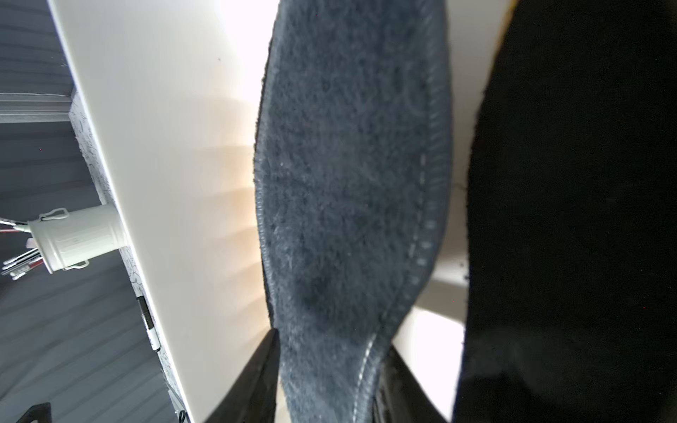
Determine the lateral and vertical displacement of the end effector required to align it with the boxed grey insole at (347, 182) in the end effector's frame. right 0.6 centimeters, then up 6.1 centimeters
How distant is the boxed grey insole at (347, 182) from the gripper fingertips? 6.2 centimeters
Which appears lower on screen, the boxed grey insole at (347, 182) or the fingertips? the fingertips
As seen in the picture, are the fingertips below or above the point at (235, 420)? above
